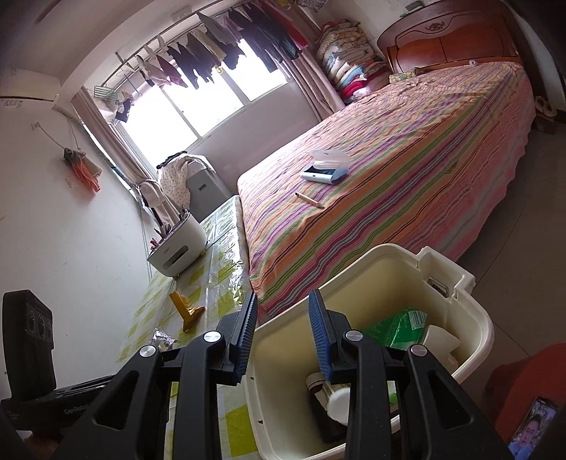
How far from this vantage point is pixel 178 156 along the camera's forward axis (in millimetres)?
2045

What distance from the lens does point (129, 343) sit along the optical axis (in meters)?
0.494

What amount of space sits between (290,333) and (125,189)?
1907 millimetres

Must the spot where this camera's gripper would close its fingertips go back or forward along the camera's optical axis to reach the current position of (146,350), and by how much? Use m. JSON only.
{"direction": "back", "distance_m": 0.064}

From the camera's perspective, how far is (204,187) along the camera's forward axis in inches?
84.70

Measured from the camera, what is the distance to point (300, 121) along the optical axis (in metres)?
2.624

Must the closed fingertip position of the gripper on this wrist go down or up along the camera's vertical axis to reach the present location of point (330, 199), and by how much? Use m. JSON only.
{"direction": "up", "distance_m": 0.116}

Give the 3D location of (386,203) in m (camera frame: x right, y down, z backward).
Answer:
(0.200, -0.072, -0.386)

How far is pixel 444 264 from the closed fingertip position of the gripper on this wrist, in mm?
152

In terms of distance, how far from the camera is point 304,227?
38.7 centimetres

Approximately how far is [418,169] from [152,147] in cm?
297.3

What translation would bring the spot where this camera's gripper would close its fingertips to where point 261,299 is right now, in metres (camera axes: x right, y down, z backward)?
(-0.038, 0.066, -0.240)

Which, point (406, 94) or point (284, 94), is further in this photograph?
point (284, 94)

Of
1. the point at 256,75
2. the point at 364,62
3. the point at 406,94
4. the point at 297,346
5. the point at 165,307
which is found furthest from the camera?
the point at 256,75

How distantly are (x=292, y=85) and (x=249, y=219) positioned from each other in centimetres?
266.7

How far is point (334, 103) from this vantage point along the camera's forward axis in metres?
2.306

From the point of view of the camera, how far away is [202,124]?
2.407 meters

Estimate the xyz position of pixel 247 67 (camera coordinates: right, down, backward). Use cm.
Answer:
(-48.4, -232.4, -221.0)

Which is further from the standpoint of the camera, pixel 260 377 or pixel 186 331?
pixel 186 331

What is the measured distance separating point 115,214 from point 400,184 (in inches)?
64.60

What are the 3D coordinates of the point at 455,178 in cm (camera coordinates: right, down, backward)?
(42.8, -15.4, -39.8)

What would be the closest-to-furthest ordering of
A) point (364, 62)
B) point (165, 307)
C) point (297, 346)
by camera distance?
point (297, 346) → point (165, 307) → point (364, 62)

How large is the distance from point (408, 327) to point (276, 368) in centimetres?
16.5

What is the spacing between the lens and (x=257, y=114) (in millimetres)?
2488

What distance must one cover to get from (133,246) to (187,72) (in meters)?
1.957

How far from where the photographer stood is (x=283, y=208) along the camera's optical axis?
1.666 feet

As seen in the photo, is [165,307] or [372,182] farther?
[165,307]
